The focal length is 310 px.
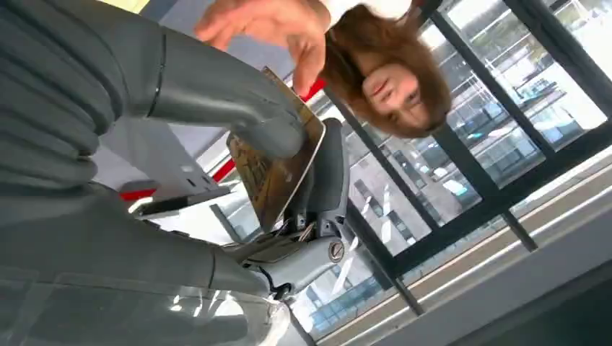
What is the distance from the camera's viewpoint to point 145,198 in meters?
1.264

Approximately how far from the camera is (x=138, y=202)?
1.239 meters

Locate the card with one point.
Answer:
[272,167]

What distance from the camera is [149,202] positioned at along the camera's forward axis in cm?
126.3

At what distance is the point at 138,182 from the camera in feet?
4.318

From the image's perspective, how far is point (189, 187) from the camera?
1252mm
